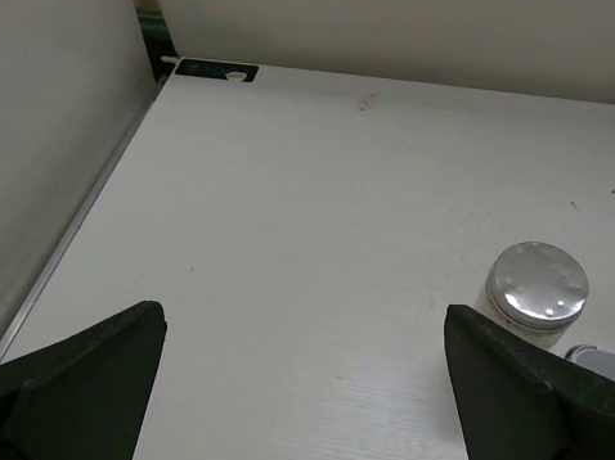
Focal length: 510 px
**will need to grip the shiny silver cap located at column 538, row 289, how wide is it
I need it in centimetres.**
about 5.6cm

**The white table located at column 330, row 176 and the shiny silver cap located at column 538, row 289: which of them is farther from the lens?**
the white table

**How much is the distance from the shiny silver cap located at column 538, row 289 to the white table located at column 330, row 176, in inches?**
about 12.0in

